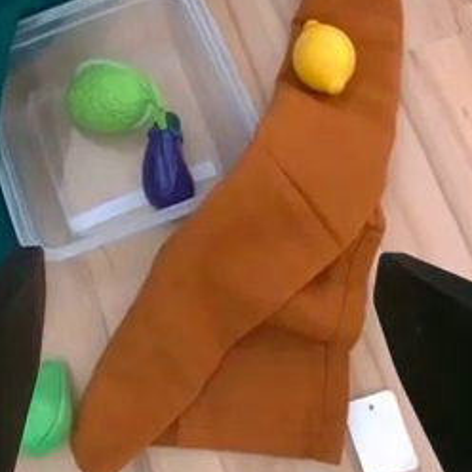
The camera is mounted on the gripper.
- Not the length, the width: how wide is the yellow lemon at (322, 58), in cm?
- 4.9 centimetres
- dist the yellow lemon at (322, 58) to the light green fruit at (109, 96), in cm?
- 15.4 centimetres
- Distance from the orange cloth at (286, 282) to the purple eggplant at (166, 162), in cm?
- 11.5 centimetres
